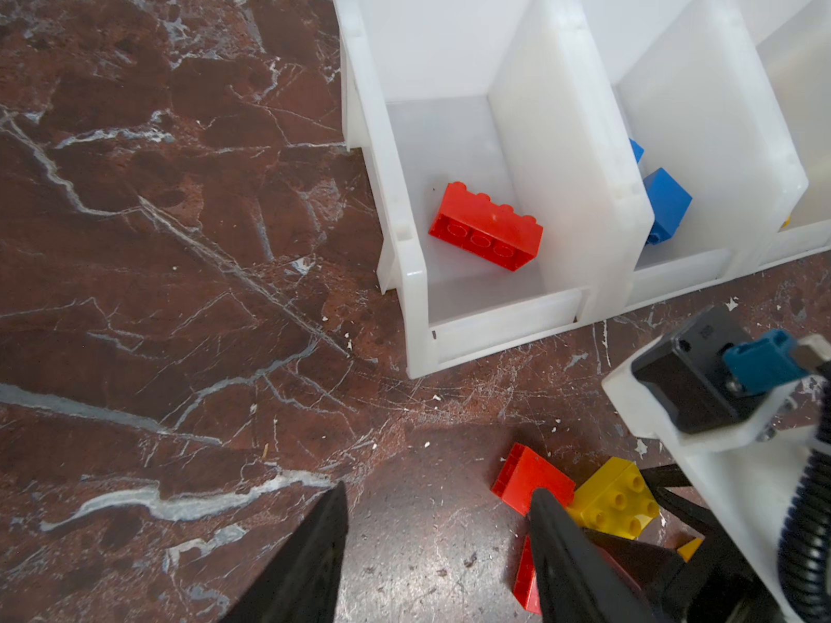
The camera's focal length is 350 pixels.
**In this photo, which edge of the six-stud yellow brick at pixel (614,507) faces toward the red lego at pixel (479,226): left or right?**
left

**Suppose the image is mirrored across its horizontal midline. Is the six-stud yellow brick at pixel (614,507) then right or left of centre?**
right

